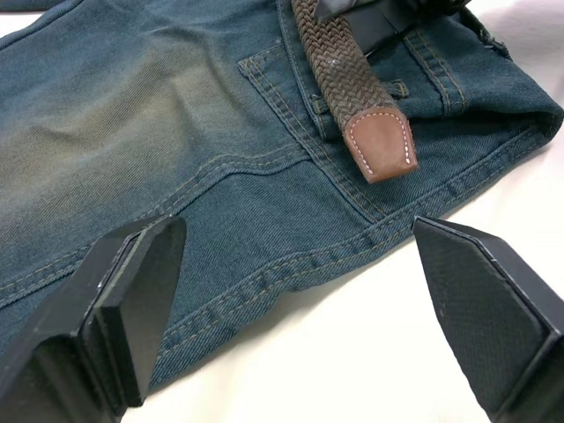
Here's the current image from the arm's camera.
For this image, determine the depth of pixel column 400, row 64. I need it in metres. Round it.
About 0.21 m.
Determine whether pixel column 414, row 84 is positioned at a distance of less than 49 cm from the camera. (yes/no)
Yes.
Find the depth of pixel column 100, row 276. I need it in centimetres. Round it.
About 6 cm.
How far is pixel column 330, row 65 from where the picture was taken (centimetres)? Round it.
About 19 cm.
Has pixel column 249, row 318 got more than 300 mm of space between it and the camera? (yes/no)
No.
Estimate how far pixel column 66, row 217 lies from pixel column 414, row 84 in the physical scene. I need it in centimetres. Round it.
About 22 cm.
